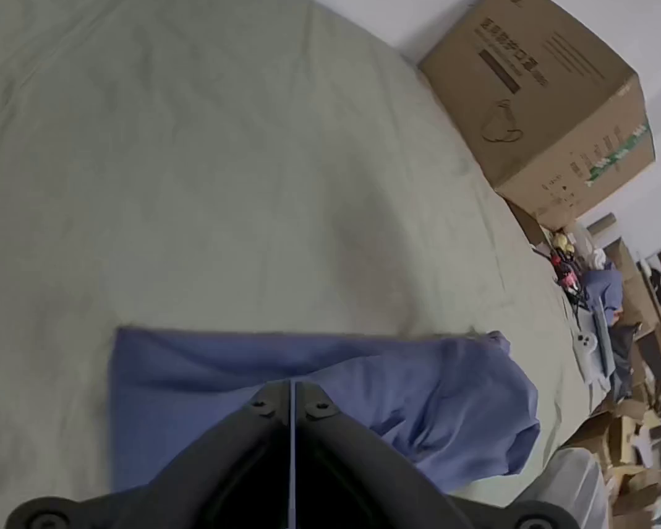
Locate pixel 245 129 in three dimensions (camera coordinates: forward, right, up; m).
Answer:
(0.349, -0.090, 0.145)

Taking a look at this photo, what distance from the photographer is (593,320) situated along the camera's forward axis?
904 millimetres

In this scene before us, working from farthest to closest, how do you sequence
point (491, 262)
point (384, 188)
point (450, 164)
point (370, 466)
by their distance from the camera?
point (450, 164) → point (491, 262) → point (384, 188) → point (370, 466)

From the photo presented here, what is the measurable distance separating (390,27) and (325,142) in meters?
0.857

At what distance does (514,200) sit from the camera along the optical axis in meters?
0.915

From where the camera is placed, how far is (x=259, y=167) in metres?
0.333

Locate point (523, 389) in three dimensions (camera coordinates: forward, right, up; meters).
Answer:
(0.327, 0.206, -0.135)

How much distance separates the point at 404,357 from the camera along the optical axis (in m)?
0.295

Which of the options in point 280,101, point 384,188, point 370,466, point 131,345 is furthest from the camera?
point 384,188

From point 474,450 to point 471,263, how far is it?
1.029 ft

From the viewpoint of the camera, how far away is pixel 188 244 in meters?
0.246

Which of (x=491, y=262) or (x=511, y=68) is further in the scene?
(x=511, y=68)

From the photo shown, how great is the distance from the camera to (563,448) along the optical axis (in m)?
0.466

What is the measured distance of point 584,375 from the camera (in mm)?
702

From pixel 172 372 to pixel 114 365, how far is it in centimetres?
3.6

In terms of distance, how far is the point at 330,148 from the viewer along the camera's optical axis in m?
0.431

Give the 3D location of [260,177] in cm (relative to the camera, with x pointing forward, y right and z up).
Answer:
(32.7, -6.7, 8.4)

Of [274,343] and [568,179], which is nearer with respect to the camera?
[274,343]

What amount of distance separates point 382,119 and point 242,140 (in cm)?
34.0

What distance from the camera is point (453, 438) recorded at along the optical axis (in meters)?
0.269

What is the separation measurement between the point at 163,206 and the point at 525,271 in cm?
72.7

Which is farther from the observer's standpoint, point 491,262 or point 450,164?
point 450,164

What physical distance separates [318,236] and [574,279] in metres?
0.914
